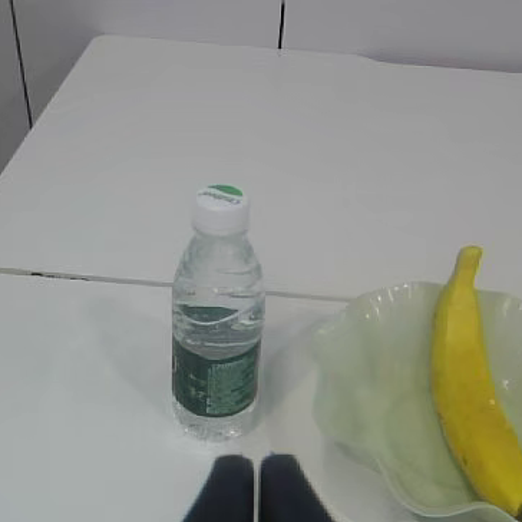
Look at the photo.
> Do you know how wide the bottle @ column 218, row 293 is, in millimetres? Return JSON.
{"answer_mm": 54}
